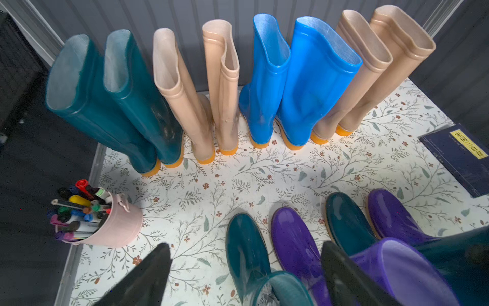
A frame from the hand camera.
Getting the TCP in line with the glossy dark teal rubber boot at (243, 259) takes 0 centimeters to the left and 23 centimeters down.
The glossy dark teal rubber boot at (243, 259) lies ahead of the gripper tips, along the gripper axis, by 14 centimeters.
